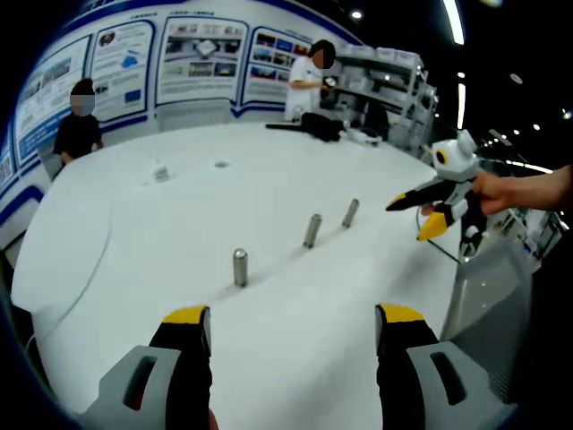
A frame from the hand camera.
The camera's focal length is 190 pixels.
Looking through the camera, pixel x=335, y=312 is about 8 inches away.
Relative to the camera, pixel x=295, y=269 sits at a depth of 10 inches.
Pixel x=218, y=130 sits 31 inches from the camera.
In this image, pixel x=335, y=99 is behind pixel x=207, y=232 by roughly 95 inches.
